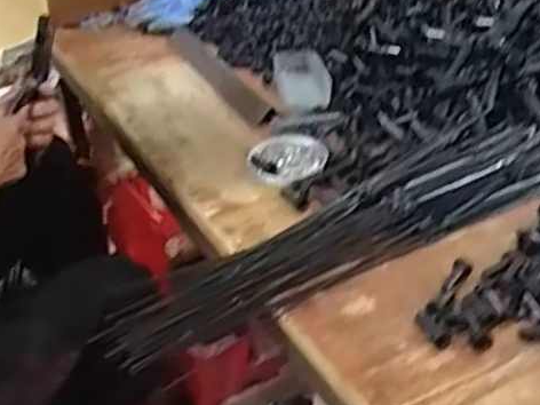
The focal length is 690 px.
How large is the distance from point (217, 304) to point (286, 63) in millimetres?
464

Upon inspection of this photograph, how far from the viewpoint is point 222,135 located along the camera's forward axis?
2.754 ft

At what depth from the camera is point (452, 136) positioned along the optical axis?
79.0cm

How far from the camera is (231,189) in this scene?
2.449 feet

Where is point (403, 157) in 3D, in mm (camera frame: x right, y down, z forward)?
(149, -50, 768)

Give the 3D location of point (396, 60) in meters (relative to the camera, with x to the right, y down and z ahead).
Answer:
(0.169, -0.190, 0.920)

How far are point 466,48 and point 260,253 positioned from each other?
441 mm

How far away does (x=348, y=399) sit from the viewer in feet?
1.752

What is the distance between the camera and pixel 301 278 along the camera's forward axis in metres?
0.629

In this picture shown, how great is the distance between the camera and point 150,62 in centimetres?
103.0

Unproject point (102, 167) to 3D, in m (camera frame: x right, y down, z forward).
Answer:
(-0.295, -0.061, 1.204)

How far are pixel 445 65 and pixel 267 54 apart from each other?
25.7cm

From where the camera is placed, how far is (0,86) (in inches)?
50.28

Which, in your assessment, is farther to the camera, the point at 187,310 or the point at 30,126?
the point at 30,126

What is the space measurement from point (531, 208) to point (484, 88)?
0.198 m

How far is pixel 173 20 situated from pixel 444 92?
0.475 metres

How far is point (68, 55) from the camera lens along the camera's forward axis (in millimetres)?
1050

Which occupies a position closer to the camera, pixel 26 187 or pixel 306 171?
pixel 306 171

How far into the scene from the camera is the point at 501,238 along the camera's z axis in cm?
67.8

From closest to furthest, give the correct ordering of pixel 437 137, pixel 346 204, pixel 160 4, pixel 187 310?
pixel 187 310 < pixel 346 204 < pixel 437 137 < pixel 160 4

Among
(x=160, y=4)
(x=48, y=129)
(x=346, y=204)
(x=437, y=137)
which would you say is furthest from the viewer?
(x=160, y=4)

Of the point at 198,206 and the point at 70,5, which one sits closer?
the point at 198,206

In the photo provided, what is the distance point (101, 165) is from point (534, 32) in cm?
72.5
